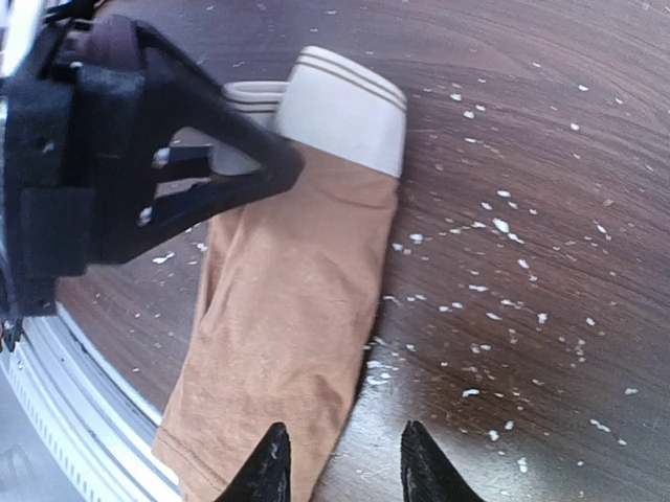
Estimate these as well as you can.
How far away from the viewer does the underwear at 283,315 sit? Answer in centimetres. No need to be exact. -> Somewhere near 16 cm.
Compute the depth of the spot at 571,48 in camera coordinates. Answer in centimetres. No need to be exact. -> The camera is 15 cm from the spot at 571,48.
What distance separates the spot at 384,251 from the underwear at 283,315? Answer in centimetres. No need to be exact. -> About 5 cm, straight-line.
